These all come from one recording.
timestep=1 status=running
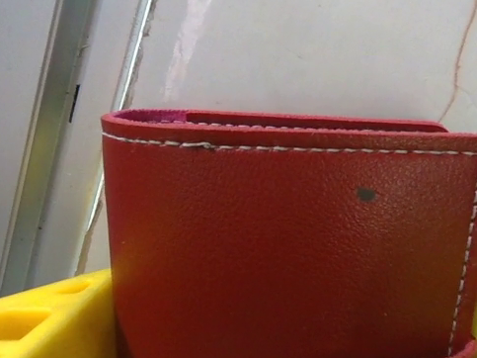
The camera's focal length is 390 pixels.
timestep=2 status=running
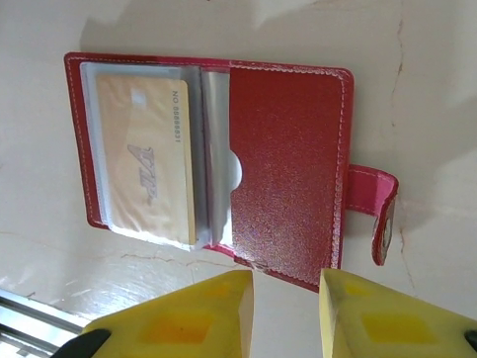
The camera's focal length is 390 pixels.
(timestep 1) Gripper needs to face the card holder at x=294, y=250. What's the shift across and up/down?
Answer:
Right 0.0 in, then up 1.1 in
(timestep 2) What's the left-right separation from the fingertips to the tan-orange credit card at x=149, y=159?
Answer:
Left 2.7 in
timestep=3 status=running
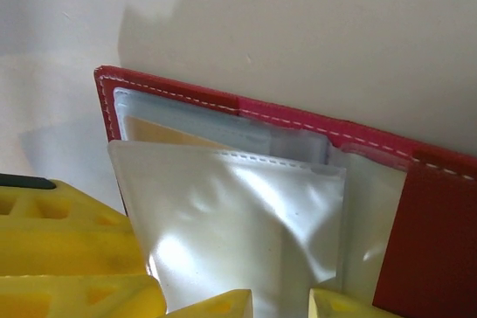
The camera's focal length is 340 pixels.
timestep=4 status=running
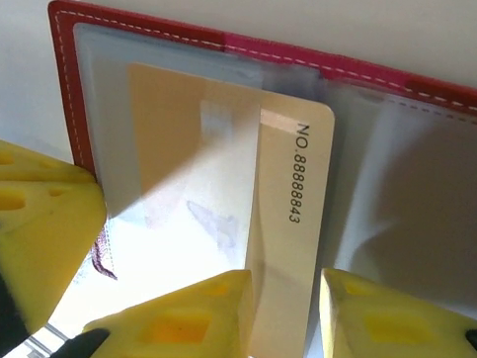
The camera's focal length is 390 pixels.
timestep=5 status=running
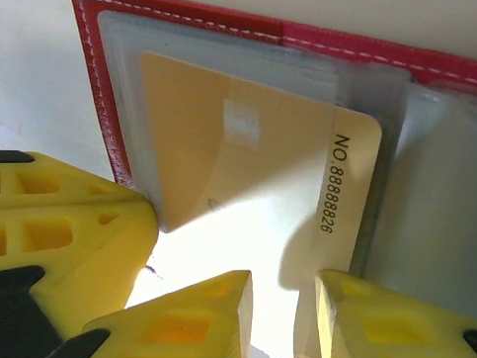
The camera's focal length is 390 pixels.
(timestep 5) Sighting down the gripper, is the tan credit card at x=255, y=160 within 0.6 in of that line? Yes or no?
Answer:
No
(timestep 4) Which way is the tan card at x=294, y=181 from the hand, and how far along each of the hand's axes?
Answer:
Right 0.1 in, then up 1.1 in, then forward 0.2 in
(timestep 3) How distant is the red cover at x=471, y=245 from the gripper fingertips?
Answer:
2.0 in
